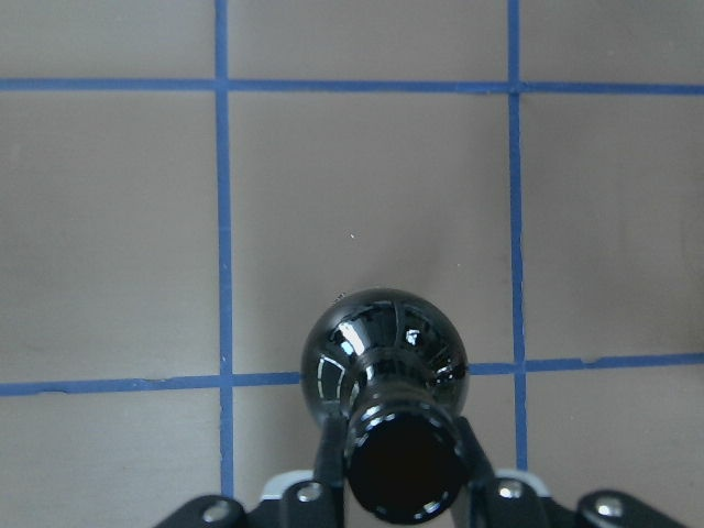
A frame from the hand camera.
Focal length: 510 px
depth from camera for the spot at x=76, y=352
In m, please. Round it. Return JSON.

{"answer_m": 0.40}

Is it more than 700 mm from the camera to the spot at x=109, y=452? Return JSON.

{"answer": false}

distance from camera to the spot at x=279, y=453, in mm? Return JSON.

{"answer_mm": 408}

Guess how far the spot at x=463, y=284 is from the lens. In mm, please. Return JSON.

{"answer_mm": 425}

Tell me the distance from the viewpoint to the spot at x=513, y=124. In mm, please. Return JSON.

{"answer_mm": 433}

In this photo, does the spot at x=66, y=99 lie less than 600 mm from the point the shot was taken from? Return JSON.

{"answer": true}

